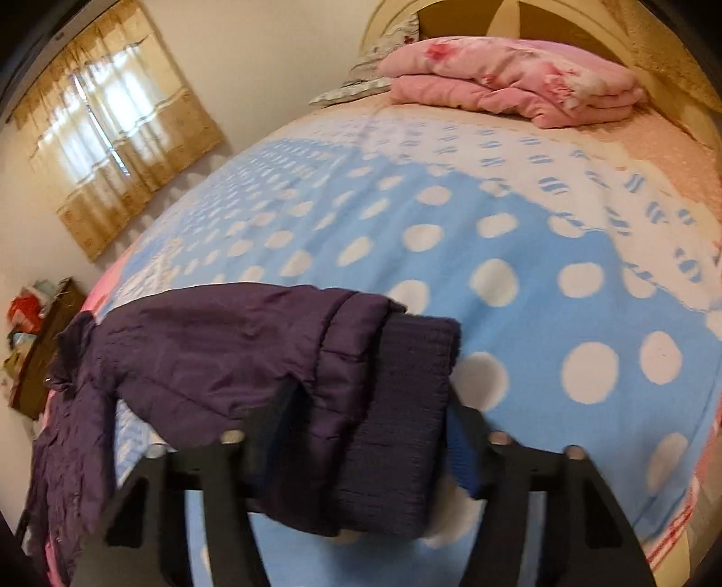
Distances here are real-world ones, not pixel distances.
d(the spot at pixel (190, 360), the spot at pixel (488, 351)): 0.171 m.
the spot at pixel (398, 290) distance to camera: 0.161 m.
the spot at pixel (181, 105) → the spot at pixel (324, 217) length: 1.928 m.
